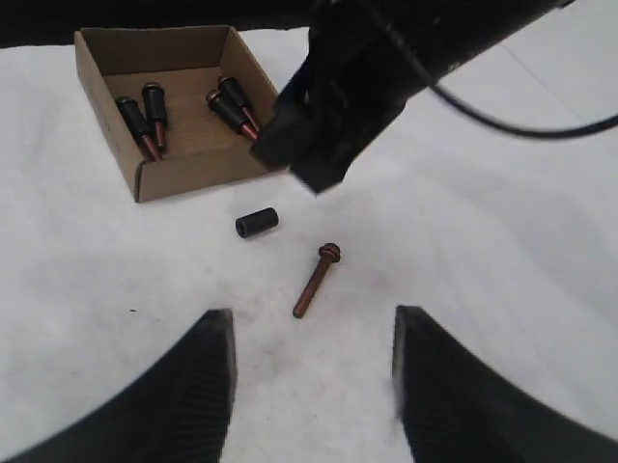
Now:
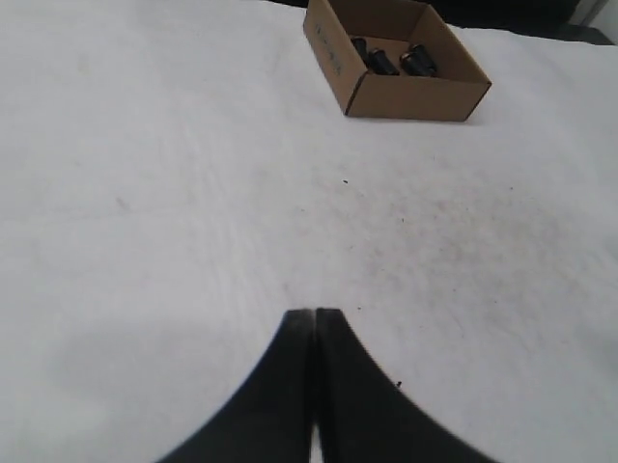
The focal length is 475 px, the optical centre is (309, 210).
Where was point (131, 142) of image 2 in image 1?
out of view
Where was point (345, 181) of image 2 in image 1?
[132, 310]
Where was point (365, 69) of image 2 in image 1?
[141, 159]
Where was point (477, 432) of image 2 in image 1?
out of view
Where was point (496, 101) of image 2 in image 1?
hidden
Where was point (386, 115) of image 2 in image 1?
[190, 188]
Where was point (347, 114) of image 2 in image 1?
[138, 200]
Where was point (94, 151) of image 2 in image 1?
out of view
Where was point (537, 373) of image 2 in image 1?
out of view
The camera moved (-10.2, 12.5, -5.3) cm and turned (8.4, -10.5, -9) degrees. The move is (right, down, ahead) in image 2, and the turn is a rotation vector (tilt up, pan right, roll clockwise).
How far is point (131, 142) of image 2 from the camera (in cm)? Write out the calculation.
Same point in image 1: out of view, so can't triangulate
Depth ≈ 34.7 cm
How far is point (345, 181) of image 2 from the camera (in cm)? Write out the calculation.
Same point in image 1: (132, 310)
Lens distortion: small
With the camera's turn undone = (132, 310) rotated by (-8.4, 10.5, 9) degrees = (203, 356)
Parallax in y = 356 - 181 = 175 px
Pixels from centre = 356 - 210 = 146 px
Depth = (focal length * move down - pixels from centre * move ahead) / parallax = (475 * 12.5 - 146 * (-5.3)) / 175 = (5937.5 - (-773.8)) / 175 = 6711.3 / 175 = 38.4 cm
